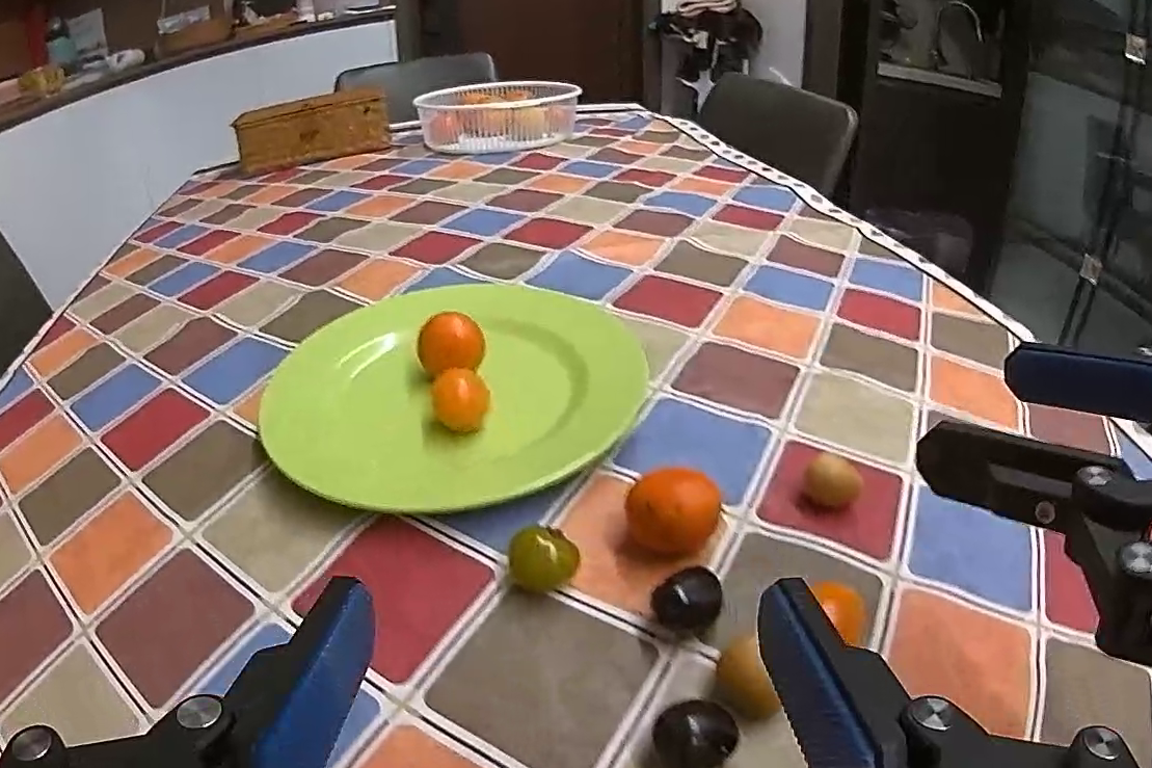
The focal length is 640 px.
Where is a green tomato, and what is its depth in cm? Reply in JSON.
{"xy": [541, 555], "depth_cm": 24.5}
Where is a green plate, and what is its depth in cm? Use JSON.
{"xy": [351, 432], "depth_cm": 33.5}
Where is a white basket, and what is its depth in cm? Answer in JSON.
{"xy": [518, 113], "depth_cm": 82.5}
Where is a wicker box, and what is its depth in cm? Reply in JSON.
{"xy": [333, 123], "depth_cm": 88.7}
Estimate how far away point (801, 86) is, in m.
1.774
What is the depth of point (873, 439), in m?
0.329
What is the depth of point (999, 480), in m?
0.113
